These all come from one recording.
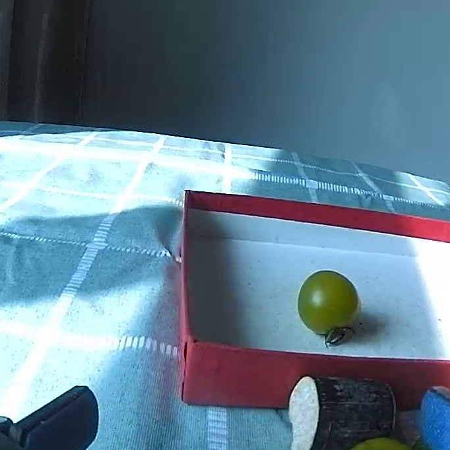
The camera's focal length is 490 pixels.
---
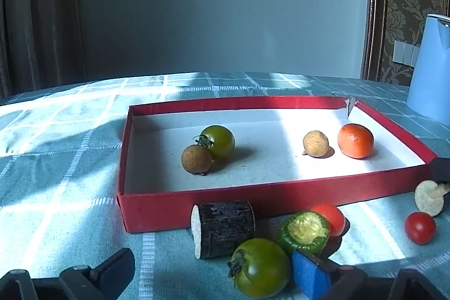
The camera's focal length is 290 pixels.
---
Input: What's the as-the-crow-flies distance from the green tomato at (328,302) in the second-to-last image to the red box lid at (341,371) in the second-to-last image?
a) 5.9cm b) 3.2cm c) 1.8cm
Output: a
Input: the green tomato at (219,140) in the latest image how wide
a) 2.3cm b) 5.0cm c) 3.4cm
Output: c
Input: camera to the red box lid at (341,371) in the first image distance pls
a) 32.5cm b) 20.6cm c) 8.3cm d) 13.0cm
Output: b
